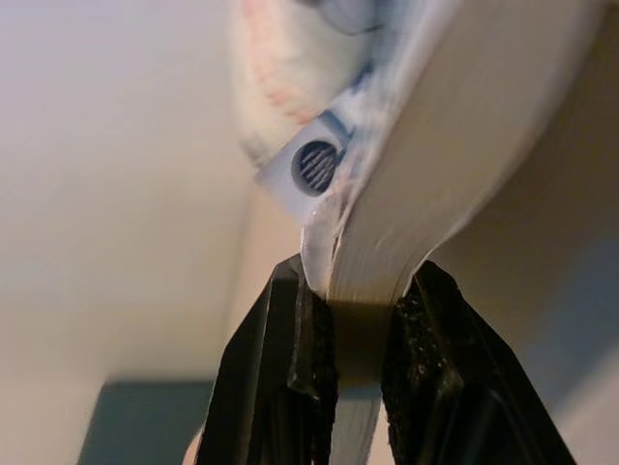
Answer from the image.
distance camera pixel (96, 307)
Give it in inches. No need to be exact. Approximately 32 in.
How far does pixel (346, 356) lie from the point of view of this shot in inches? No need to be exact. Approximately 3 in.
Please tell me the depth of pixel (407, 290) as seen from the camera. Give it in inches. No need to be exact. Approximately 3 in.
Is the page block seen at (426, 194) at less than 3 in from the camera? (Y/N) Y.
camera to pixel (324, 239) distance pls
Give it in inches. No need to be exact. Approximately 3 in.
